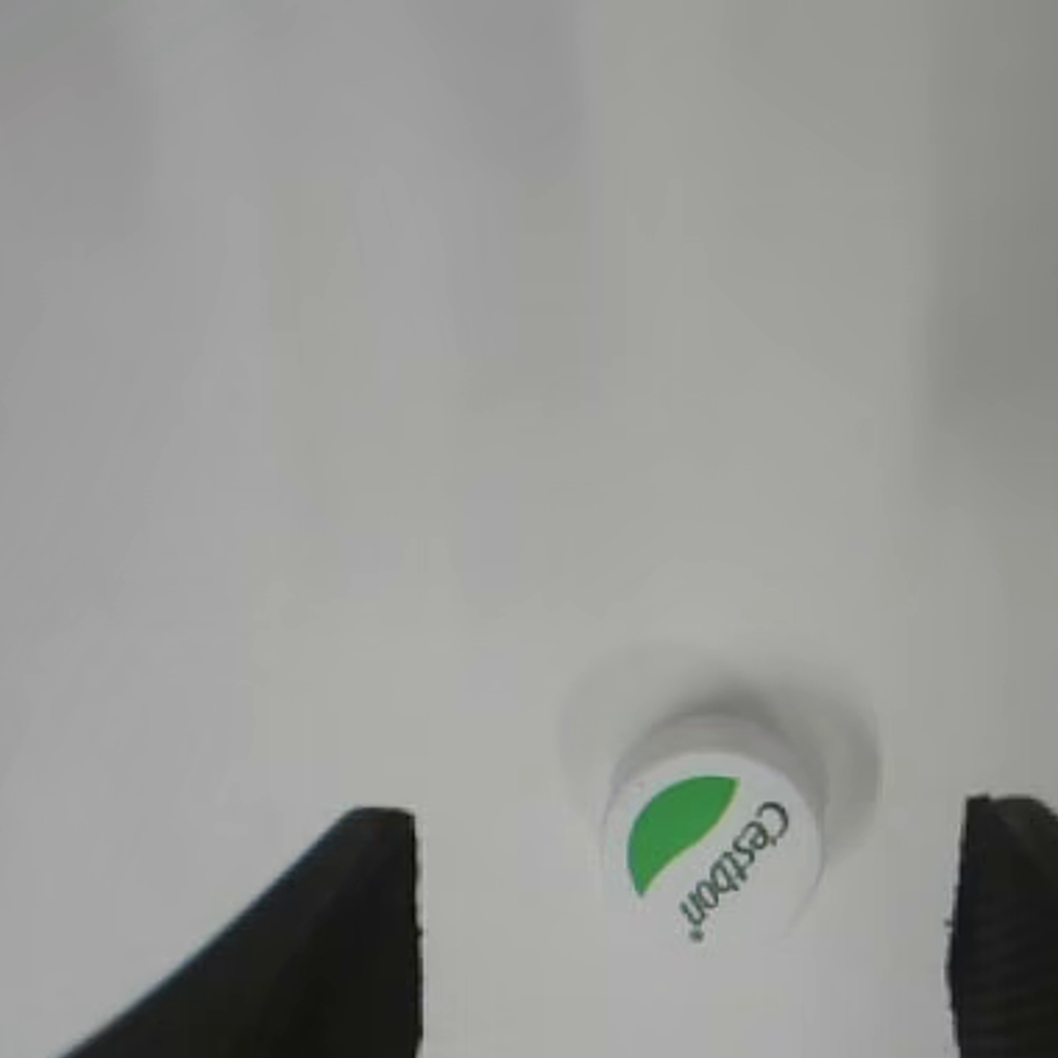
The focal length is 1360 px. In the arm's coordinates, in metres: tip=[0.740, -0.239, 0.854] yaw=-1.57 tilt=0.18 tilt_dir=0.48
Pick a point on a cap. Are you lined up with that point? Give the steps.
Cap: pixel (714, 831)
Going straight down, the gripper lands at: (731, 611)
Offset right in the image ≈ -0.002 m
Offset up in the image ≈ -0.027 m
Image right, in the arm's axes = (cos(yaw), sin(yaw)) = (cos(-1.57), sin(-1.57)) = (0.001, -1.000)
Image up, in the arm's axes = (-sin(yaw), cos(yaw)) = (1.000, 0.001)
Move = offset right × image right + offset up × image up = -0.002 × (0.001, -1.000) + (-0.027) × (1.000, 0.001) = (-0.027, 0.002) m
Target = tip + move = (0.740, -0.239) + (-0.027, 0.002) = (0.713, -0.237) m
Length of the move = √((-0.027)² + 0.002²) = 0.027 m
Lined up (within 0.02 m)? 0.027 ≥ 0.02, so no
